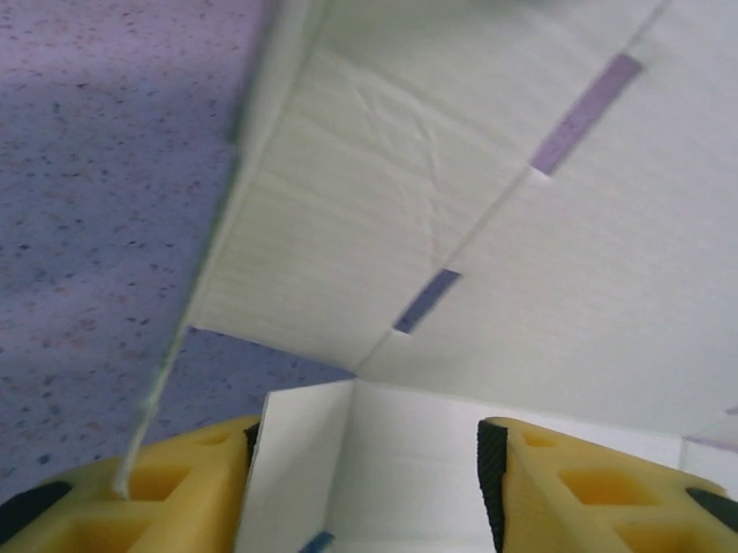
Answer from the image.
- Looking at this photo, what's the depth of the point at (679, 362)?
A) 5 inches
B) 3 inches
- A
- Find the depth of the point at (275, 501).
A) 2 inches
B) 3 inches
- B
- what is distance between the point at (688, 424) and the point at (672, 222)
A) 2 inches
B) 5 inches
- B
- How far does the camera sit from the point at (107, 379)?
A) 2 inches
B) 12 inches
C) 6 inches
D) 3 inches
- C
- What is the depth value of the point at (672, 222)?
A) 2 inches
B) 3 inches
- B
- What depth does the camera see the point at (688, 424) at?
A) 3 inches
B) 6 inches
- B
